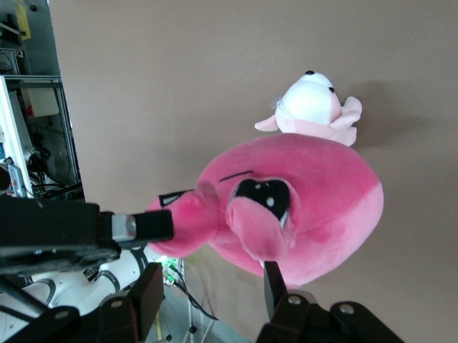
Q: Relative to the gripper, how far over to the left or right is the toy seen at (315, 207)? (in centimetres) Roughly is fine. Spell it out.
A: eight centimetres to the right
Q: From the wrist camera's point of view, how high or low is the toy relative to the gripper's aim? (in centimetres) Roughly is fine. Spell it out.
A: three centimetres up
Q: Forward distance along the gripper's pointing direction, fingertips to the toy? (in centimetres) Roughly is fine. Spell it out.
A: five centimetres
